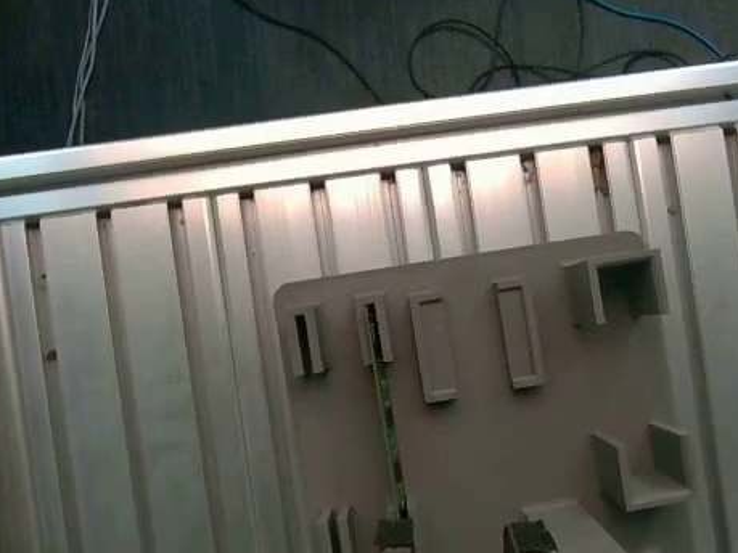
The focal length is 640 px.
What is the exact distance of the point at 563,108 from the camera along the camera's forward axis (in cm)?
36.1

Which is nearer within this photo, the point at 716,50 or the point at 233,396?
the point at 233,396

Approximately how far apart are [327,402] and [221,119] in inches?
39.28

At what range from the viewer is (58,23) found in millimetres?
1273

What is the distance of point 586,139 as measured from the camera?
35.7 cm

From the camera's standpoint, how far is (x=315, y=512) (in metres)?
0.343

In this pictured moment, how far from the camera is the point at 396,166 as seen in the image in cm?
36.2

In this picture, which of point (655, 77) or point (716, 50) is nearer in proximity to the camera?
point (655, 77)

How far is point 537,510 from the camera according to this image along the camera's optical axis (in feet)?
1.093

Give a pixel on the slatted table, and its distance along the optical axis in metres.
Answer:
(151,394), 0.358 metres

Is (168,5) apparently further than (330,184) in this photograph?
Yes

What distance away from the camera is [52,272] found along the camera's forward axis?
0.367m

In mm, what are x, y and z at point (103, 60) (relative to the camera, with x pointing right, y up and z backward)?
(-500, 408, -1261)

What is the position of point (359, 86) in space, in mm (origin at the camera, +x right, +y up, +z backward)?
(-16, 362, -1235)

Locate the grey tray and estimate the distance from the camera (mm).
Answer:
[552, 394], 341 mm

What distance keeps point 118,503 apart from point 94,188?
17.4 cm

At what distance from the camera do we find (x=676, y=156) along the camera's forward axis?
0.355m

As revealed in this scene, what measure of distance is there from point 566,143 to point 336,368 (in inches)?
7.13

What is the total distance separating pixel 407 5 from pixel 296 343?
107.0cm
